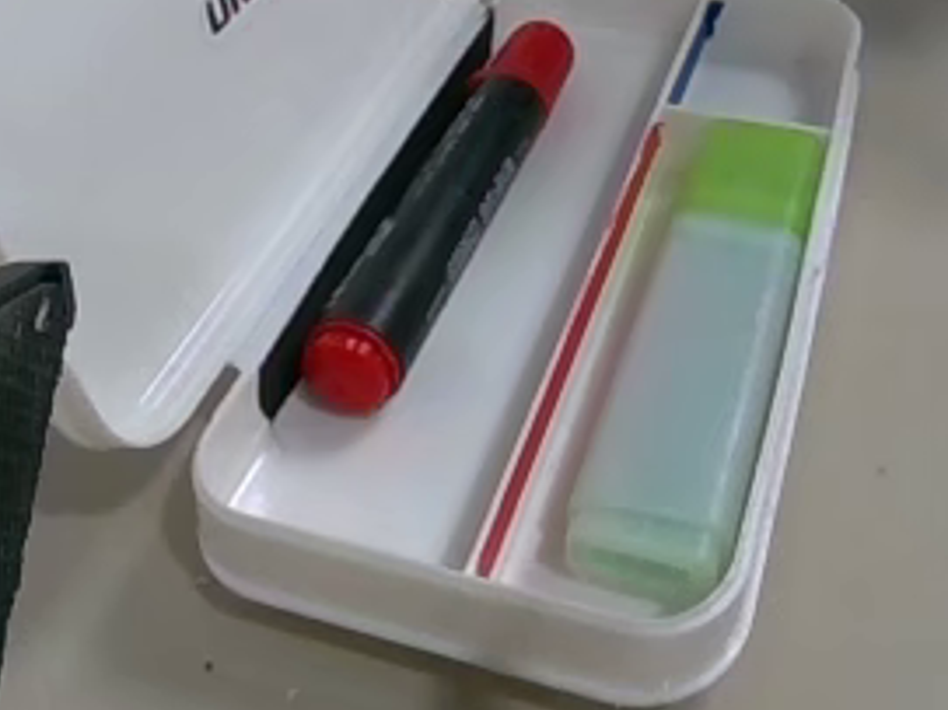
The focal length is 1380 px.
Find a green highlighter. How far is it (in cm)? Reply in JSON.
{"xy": [662, 487], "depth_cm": 20.7}
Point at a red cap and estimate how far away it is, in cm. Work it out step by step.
Pixel: (351, 368)
Opposite edges: (313, 333), (383, 402)
Span in pixels = √((383 − 313)² + (402 − 333)²) = 98 px
Physical span ≈ 1.6 cm
Depth = focal length × physical span / span in pixels = 1380 × 1.6 / 98 = 22.5 cm
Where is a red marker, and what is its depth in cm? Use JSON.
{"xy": [390, 299], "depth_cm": 22.9}
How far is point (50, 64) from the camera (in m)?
0.190
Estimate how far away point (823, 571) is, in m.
0.210
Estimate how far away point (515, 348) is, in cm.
24.8
